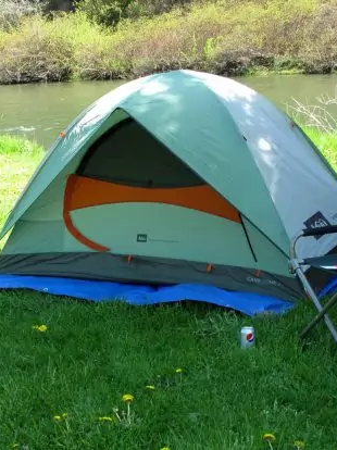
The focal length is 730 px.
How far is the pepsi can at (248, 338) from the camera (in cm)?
323.2
